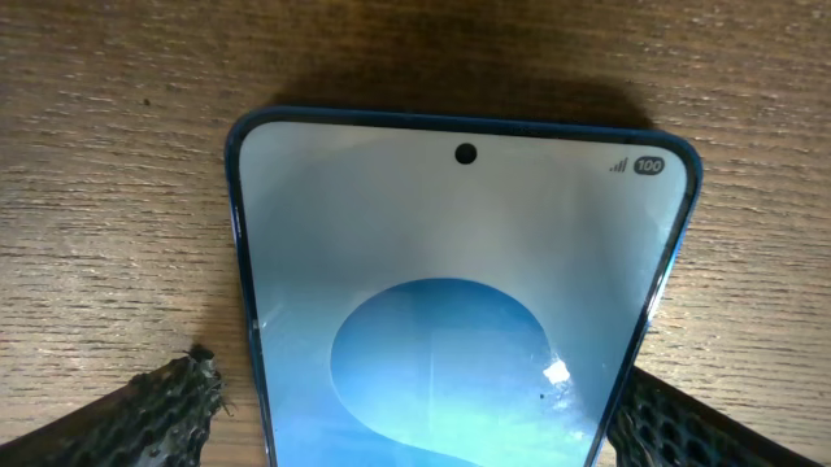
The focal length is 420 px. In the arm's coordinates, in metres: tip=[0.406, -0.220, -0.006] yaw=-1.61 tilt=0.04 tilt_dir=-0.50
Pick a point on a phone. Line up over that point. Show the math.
Phone: at (457, 241)
Spot straight below the gripper: (412, 383)
Gap right in the image ≈ 0.008 m
Gap up in the image ≈ 0.038 m
Image right, in the arm's axes = (cos(yaw), sin(yaw)) = (cos(-1.61), sin(-1.61)) = (-0.039, -0.999)
Image up, in the arm's axes = (-sin(yaw), cos(yaw)) = (0.999, -0.039)
Move = gap right * image right + gap up * image up = 0.008 * (-0.039, -0.999) + 0.038 * (0.999, -0.039) = (0.038, -0.009) m
New position = tip + move = (0.406, -0.220) + (0.038, -0.009) = (0.444, -0.229) m
Distance to move = sqrt(0.038^2 + (-0.009)^2) = 0.039 m
Lined up already (within 0.02 m)? 0.039 >= 0.02, so no
